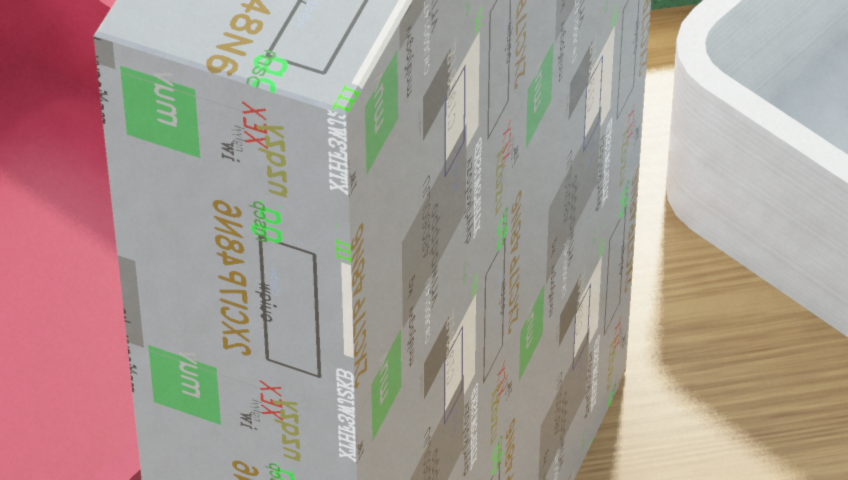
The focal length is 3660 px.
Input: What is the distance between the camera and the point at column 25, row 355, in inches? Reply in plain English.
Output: The distance from the camera to the point at column 25, row 355 is 41.1 in.
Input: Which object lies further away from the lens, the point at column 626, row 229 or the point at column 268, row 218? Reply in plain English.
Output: Of the point at column 626, row 229 and the point at column 268, row 218, the more remote from the camera is the point at column 626, row 229.
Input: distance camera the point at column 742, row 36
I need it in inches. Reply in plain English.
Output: From the lens, the point at column 742, row 36 is about 41.8 in away.
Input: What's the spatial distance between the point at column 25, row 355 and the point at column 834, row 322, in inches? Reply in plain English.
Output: Going straight from the point at column 25, row 355 to the point at column 834, row 322 covers 9.1 in.
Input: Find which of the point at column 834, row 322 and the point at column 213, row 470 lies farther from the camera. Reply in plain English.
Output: Of the two, the point at column 834, row 322 and the point at column 213, row 470, the farther is the point at column 834, row 322.
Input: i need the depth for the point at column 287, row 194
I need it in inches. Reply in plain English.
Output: Looking through the camera, the point at column 287, row 194 is about 28.4 in away.
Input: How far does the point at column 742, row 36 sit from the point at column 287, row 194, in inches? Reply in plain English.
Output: Going straight from the point at column 287, row 194 to the point at column 742, row 36 covers 14.4 in.
